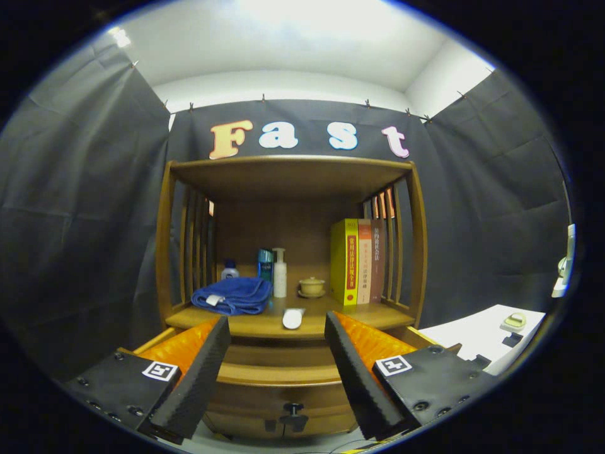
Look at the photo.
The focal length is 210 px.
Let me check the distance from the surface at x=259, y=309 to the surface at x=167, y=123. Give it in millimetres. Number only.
1648
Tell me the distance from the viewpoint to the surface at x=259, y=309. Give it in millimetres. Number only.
484
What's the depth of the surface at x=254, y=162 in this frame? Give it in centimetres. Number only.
45.0
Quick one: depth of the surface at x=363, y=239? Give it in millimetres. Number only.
623
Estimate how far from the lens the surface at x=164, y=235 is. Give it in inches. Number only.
15.3
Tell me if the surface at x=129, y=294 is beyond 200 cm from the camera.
no
